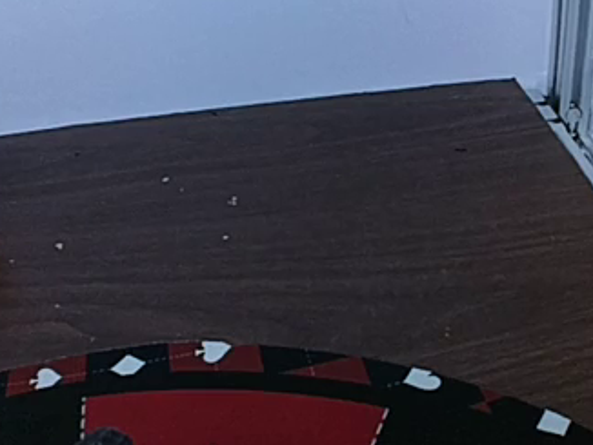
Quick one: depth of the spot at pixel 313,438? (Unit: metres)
About 0.238m.
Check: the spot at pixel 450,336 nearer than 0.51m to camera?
yes
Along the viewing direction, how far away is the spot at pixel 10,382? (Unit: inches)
The camera is 10.9in from the spot at pixel 10,382.
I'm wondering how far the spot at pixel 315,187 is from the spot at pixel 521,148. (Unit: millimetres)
Approximately 140mm.
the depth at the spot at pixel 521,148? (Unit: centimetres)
Close to 38.9cm.
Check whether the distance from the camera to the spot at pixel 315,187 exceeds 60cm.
no
